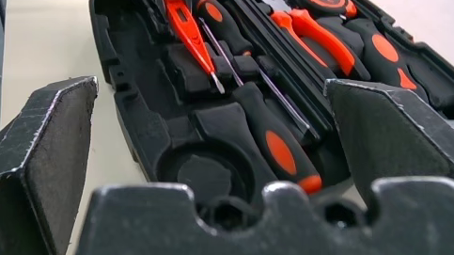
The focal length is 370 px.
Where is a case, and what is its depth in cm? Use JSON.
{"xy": [188, 135], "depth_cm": 24.2}
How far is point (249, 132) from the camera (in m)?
0.244
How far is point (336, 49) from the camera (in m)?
0.322
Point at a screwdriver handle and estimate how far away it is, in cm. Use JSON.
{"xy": [278, 145], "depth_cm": 23.8}
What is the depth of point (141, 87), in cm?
28.1
